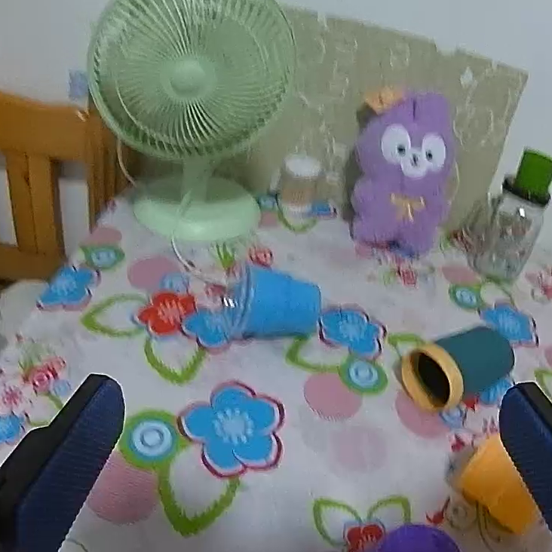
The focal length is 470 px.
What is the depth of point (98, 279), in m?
0.466
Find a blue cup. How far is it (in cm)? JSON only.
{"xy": [274, 302], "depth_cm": 41.5}
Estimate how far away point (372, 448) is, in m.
0.356
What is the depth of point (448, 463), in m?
0.351
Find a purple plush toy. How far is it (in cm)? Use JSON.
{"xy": [403, 174], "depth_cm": 60.2}
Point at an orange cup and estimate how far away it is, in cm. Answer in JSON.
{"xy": [493, 483], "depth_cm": 29.3}
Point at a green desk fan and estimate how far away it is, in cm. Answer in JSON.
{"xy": [191, 99], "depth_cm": 43.1}
